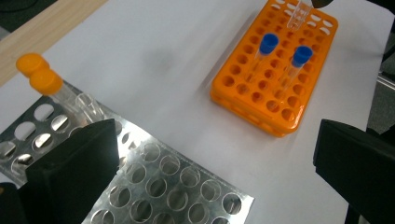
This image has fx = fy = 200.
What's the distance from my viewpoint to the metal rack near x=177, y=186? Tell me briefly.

Roughly 7.5 inches from the viewpoint.

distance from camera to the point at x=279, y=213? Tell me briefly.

I'd say 10.2 inches.

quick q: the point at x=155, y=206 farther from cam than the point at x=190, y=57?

Nope

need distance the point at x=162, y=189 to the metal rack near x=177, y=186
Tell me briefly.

The distance is about 0.6 inches.

